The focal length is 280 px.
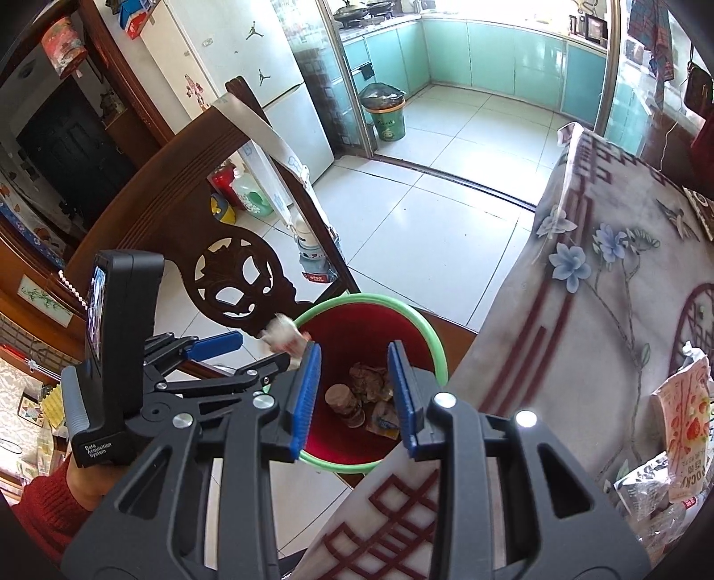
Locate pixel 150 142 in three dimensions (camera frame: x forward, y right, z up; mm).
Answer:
(1398, -1503, 1003)

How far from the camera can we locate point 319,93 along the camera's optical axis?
1418 mm

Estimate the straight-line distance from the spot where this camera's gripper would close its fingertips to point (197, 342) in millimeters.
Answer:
151

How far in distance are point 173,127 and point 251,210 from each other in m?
0.787

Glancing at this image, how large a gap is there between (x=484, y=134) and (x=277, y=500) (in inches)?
91.73

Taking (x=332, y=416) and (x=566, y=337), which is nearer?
(x=566, y=337)

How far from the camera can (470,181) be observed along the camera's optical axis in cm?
134.3

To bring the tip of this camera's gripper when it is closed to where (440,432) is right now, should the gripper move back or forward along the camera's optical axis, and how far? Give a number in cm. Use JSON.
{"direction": "back", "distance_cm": 6.2}

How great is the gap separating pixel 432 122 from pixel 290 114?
107.4cm

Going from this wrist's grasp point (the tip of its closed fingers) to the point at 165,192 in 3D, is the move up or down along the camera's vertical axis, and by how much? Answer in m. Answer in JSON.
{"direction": "up", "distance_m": 0.157}

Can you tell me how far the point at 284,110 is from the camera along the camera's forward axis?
1217 millimetres

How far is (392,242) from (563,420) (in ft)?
3.700

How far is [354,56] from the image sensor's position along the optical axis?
4.497ft

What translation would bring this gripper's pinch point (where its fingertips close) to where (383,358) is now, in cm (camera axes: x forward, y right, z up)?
(37.5, 5.1, -11.3)

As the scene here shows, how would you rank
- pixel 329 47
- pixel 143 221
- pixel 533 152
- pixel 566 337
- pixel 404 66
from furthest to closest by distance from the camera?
pixel 404 66 → pixel 533 152 → pixel 329 47 → pixel 143 221 → pixel 566 337

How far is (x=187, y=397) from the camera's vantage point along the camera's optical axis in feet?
0.427

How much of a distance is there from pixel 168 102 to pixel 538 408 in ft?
6.453

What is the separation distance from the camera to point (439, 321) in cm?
55.1

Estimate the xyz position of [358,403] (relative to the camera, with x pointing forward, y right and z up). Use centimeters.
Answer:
(49.8, 0.5, -24.0)

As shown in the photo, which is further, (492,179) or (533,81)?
(533,81)

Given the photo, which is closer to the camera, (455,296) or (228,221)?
(455,296)

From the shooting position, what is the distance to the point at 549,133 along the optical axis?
1425mm

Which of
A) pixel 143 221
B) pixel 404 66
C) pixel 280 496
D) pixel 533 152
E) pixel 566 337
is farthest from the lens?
pixel 404 66

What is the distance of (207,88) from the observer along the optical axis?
0.912 meters

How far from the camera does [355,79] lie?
150.2cm

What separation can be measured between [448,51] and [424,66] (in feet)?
0.961

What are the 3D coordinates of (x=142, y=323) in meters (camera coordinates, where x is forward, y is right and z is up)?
(0.098, -0.099, -0.020)
